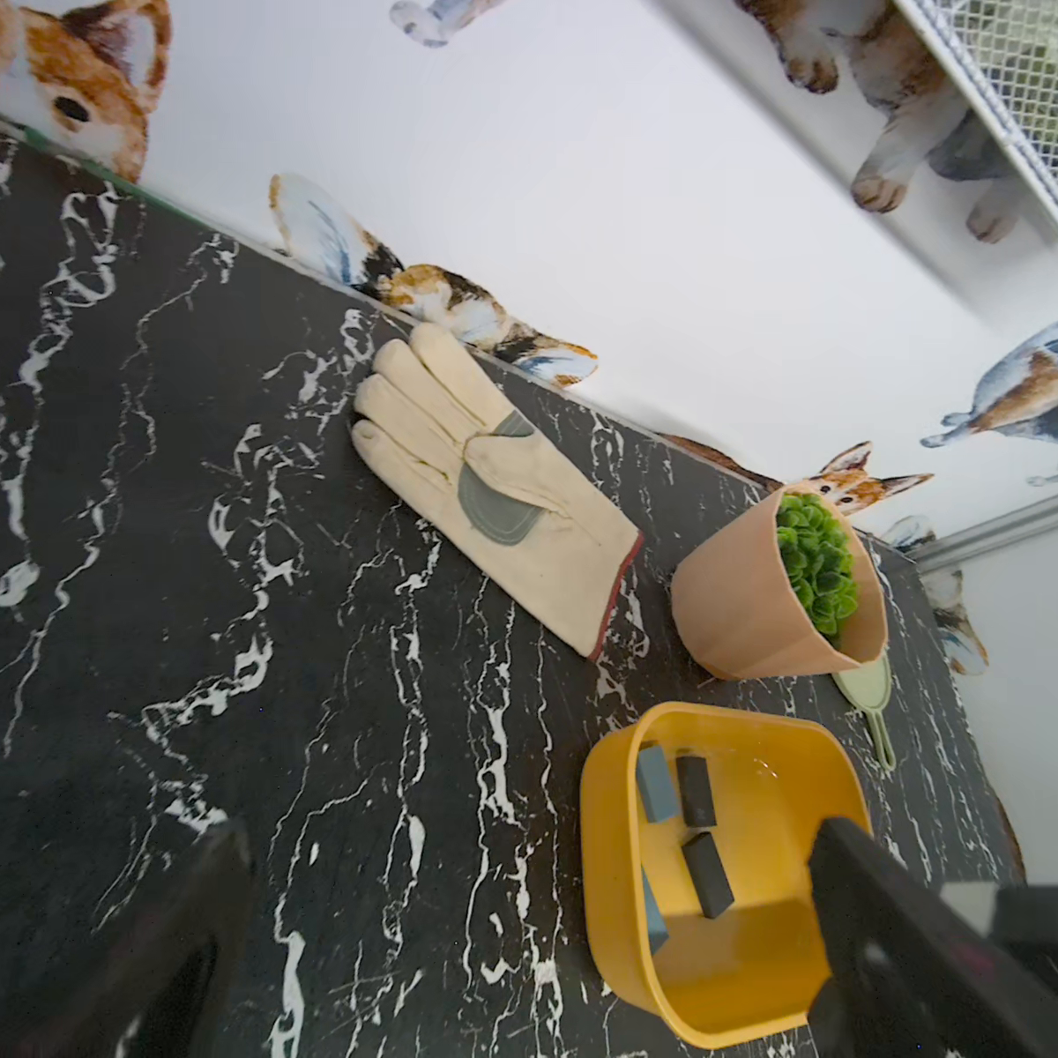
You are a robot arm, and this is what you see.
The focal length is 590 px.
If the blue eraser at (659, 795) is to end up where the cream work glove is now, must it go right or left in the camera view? left
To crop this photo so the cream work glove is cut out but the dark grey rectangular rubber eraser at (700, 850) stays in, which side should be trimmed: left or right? left
